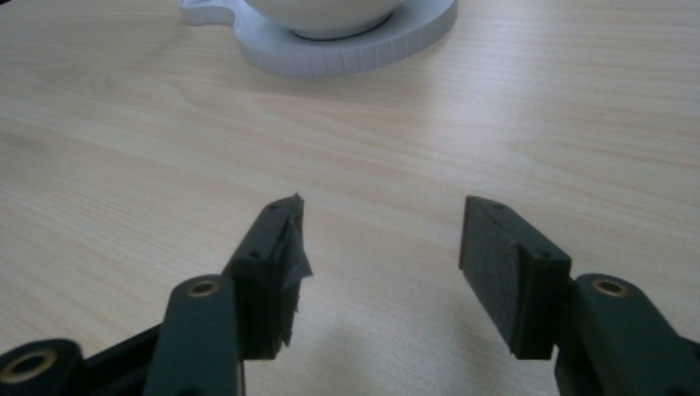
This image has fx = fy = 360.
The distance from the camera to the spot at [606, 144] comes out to 17.0cm.
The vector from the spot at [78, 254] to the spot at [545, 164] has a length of 22.9cm.
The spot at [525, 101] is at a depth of 19.8cm.
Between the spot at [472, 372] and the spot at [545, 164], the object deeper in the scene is the spot at [545, 164].
